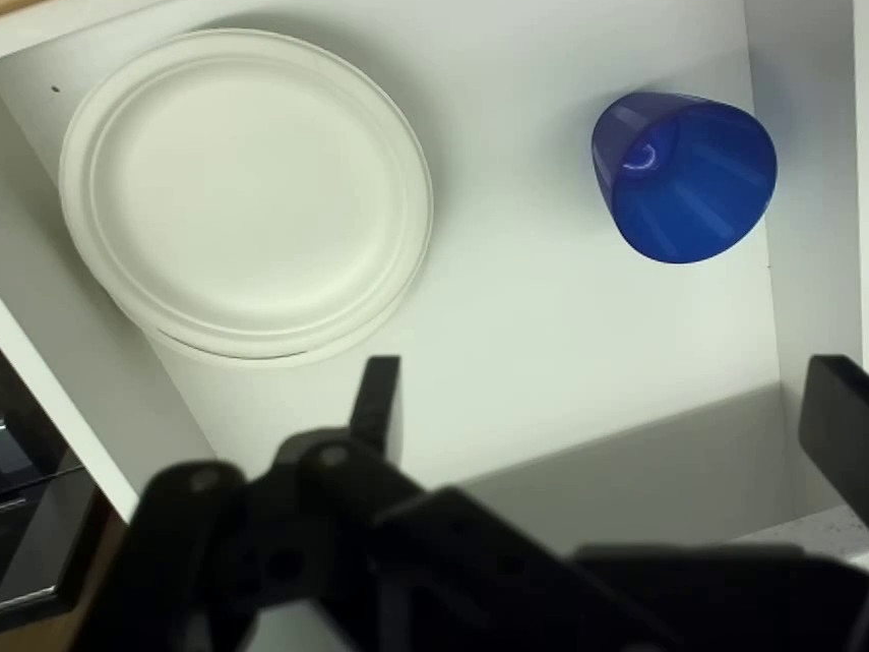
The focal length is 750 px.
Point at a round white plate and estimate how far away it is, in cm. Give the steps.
Position in the image: (247, 177)
Edges: (61, 158), (429, 231)
Size in pixels = sqrt((429 - 61)^2 + (231 - 158)^2) = 375 px
Actual size ≈ 18.0 cm
Depth = focal length * actual size / size in pixels = 750 * 18.0 / 375 = 36.0 cm
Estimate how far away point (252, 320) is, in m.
0.41
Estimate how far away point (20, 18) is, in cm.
24.7
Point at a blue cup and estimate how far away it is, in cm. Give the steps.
Position in the image: (685, 162)
Edges: (675, 263), (689, 96)
Size in pixels = sqrt((689 - 675)^2 + (263 - 96)^2) = 168 px
Actual size ≈ 7.5 cm
Depth = focal length * actual size / size in pixels = 750 * 7.5 / 168 = 33.5 cm
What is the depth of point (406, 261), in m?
0.40
